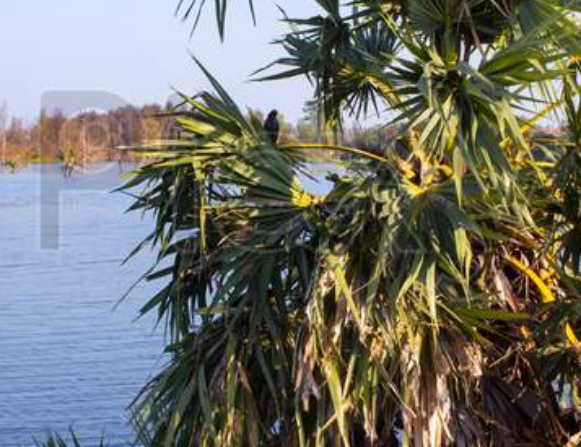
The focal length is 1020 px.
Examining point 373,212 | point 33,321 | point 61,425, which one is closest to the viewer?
point 373,212

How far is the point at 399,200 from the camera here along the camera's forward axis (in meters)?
5.76

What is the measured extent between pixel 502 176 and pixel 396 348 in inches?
43.6

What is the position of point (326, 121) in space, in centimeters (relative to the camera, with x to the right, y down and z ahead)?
(26, -73, 727)

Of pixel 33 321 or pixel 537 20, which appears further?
pixel 33 321

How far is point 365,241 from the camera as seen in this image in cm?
585

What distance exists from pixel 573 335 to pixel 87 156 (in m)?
73.4

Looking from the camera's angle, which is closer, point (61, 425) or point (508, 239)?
point (508, 239)

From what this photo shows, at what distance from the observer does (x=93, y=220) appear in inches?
2021

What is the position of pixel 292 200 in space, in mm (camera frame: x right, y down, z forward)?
(10, -138, 6159)

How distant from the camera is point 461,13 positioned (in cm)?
624

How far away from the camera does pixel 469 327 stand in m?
5.75

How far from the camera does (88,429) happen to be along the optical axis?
13892 mm

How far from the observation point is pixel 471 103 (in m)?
5.67

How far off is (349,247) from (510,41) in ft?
5.65

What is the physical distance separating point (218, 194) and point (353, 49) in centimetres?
127

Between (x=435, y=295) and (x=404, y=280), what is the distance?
0.63 ft

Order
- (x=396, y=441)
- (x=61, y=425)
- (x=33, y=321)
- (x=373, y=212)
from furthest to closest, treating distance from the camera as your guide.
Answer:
(x=33, y=321) > (x=61, y=425) > (x=396, y=441) > (x=373, y=212)

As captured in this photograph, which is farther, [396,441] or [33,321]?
[33,321]

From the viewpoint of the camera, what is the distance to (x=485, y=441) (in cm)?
629

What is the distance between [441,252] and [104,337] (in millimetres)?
15779

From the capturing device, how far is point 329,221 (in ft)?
19.4

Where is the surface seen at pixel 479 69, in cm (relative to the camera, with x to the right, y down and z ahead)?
(108, -89, 583)
